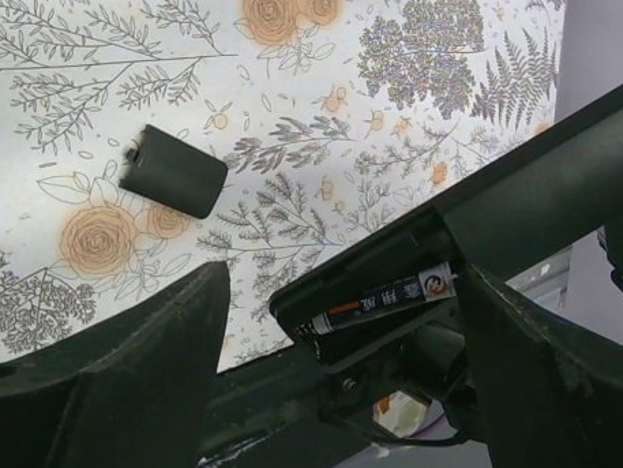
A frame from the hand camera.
Pixel (124,405) from pixel (235,333), distance? [centimeters]
29.1cm.
Answer this for the image: pixel (124,405) closer to the camera than pixel (235,333)? (yes/no)
Yes.
Which is the more distant of pixel (236,269) and pixel (426,373)?
Pixel (426,373).
From where this photo was taken, how far away is pixel (446,0)? [centimeters]
42.4cm.
